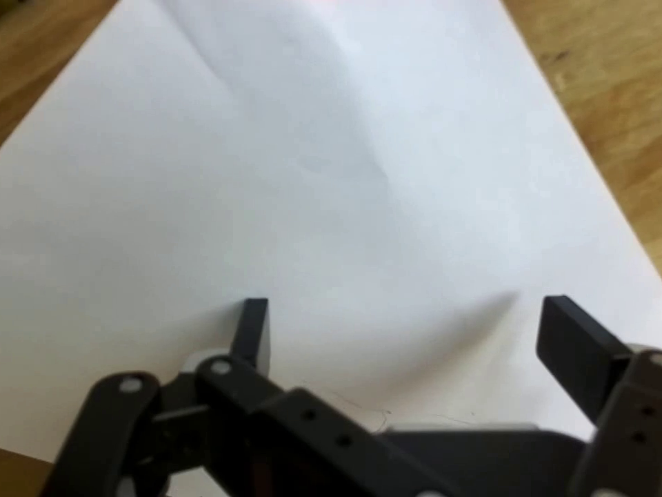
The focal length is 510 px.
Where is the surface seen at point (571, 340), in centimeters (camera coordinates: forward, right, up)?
(14.2, 6.6, -2.5)

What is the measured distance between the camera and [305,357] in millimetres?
186

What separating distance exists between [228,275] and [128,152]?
1.91 inches

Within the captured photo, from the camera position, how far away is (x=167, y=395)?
11.2 cm

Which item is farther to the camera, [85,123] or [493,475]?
[85,123]

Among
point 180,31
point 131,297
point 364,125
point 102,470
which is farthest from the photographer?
point 131,297

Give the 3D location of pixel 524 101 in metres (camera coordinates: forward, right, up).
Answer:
(0.135, 0.051, 0.039)

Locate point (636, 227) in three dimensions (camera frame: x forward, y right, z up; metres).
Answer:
(0.169, 0.100, 0.007)

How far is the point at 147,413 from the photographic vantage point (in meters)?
0.099

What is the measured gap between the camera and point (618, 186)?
0.513ft

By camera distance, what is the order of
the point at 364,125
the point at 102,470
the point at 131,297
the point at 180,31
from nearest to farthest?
the point at 102,470
the point at 180,31
the point at 364,125
the point at 131,297

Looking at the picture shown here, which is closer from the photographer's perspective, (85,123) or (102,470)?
(102,470)

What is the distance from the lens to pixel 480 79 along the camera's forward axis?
0.129m

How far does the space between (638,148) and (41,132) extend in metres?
0.159

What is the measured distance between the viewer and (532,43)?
12.4cm

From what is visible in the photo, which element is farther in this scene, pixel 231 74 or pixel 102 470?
pixel 231 74

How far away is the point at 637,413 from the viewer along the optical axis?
0.092 m

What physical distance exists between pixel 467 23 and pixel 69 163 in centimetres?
10.2

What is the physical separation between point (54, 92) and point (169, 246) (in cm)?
5.0

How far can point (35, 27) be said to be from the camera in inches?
4.12

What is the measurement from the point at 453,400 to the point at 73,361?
15.1cm

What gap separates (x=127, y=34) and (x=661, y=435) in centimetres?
12.8

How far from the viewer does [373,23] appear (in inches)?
4.54
